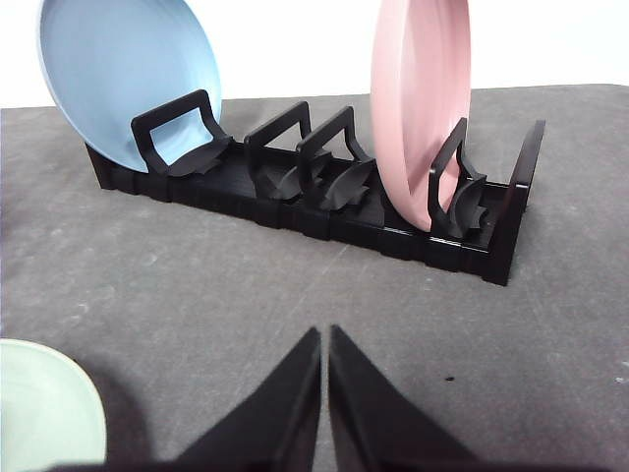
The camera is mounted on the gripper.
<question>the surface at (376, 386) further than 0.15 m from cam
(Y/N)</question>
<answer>N</answer>
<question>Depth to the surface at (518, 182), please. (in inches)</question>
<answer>10.8</answer>
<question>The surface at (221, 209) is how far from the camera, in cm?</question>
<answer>41.0</answer>
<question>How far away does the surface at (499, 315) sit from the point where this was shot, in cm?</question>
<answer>29.0</answer>
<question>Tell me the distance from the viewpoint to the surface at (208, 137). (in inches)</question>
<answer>19.6</answer>
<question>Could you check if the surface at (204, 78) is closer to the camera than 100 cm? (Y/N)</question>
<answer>Y</answer>
